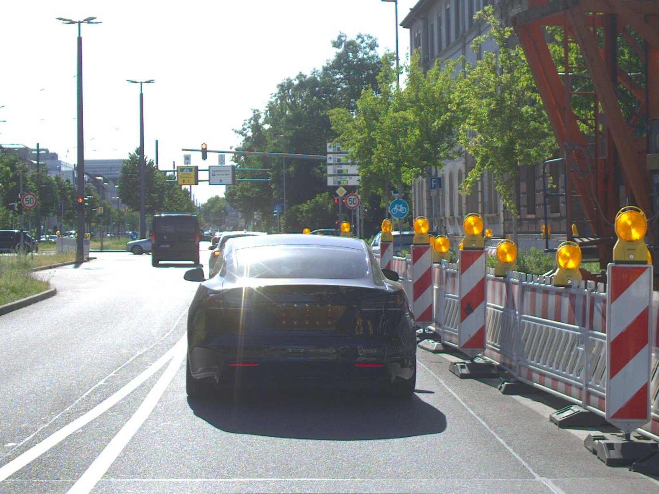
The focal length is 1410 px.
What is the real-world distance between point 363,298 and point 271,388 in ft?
3.36

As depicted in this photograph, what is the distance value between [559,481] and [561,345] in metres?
3.27

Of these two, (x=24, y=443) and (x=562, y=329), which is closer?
(x=24, y=443)

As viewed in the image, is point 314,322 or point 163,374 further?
point 163,374

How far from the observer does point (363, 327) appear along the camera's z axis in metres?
11.3

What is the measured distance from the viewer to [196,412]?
38.2 ft

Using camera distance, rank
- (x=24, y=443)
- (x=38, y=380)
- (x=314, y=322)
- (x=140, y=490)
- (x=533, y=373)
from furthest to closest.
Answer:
1. (x=38, y=380)
2. (x=533, y=373)
3. (x=314, y=322)
4. (x=24, y=443)
5. (x=140, y=490)

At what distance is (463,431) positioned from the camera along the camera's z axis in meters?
10.7

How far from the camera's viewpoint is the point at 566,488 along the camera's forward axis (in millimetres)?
8497

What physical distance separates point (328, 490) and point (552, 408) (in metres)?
4.27

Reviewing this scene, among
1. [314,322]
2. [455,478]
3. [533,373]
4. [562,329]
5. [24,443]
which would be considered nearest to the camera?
[455,478]

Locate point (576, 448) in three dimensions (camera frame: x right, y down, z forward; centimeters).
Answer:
(174, 141, 1000)

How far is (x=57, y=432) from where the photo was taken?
1031cm

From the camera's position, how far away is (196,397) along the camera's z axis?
1179 cm

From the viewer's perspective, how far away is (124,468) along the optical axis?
902cm

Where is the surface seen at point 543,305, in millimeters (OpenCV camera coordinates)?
(1907, 520, 12571)

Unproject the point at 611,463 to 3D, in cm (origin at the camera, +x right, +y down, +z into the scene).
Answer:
(185, 141, 928)

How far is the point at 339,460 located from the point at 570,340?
316cm

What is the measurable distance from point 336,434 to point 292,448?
2.24ft

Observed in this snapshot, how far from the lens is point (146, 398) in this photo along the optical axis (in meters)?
12.4

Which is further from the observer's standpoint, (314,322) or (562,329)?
(562,329)

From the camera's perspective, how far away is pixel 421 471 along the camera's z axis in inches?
356

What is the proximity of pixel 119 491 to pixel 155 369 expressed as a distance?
6907 millimetres
